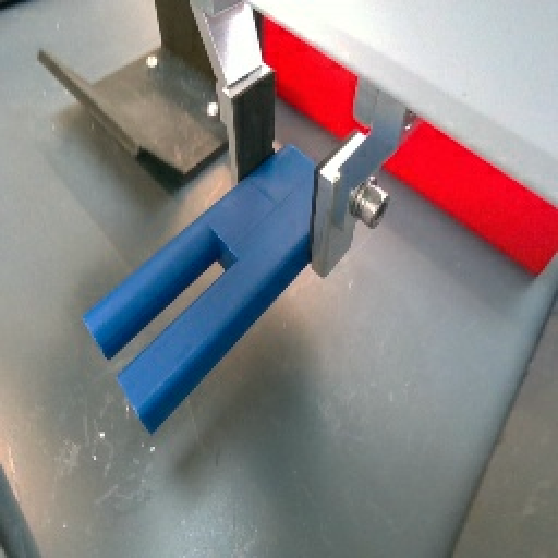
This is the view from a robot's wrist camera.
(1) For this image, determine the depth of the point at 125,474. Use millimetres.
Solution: 145 millimetres
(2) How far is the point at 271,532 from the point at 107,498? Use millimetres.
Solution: 69 millimetres
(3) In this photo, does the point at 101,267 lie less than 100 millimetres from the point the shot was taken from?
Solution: no
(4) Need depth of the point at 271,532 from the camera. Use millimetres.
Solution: 136 millimetres
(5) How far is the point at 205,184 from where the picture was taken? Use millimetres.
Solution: 230 millimetres
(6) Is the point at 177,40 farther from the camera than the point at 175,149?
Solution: yes
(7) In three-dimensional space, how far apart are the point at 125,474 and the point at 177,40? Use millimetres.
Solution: 253 millimetres
